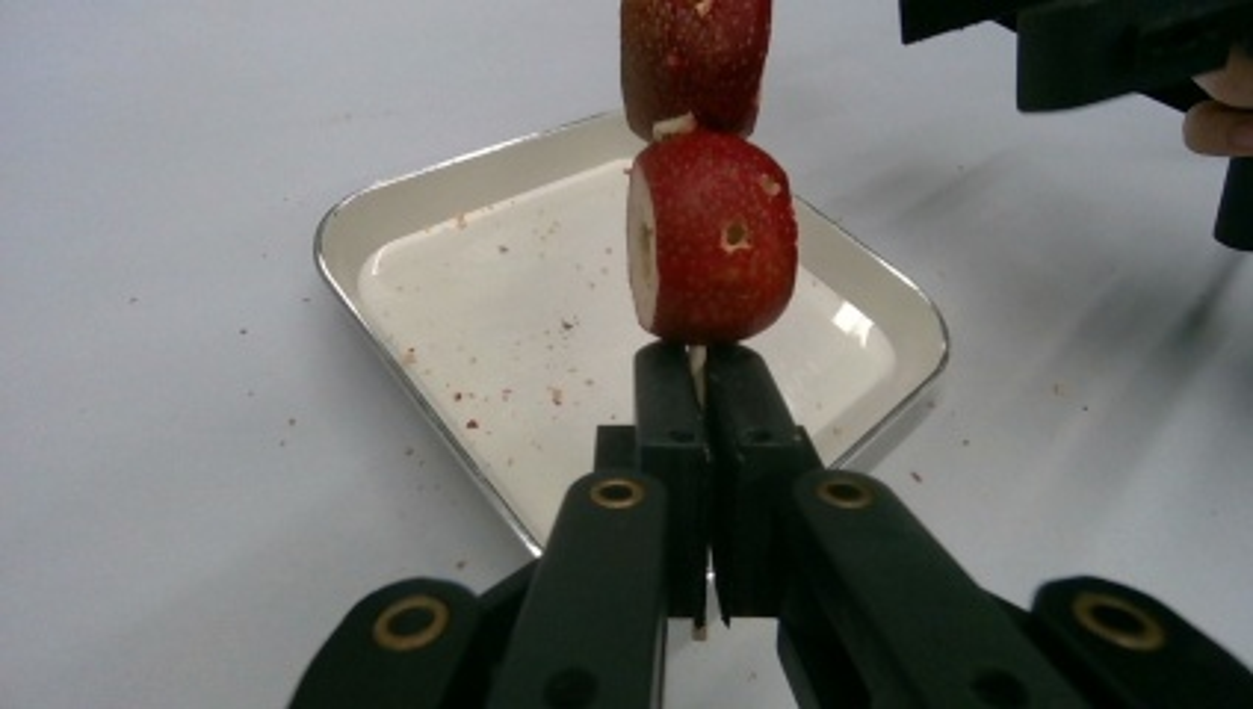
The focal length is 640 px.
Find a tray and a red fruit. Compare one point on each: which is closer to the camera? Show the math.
Tray: pixel (471, 252), depth ≈ 20.6 cm
Red fruit: pixel (710, 217), depth ≈ 8.6 cm
Depths: 8.6 < 20.6
Closer to the camera: red fruit
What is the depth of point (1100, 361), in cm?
22.8
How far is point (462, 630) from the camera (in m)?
0.056
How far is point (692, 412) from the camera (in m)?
0.084
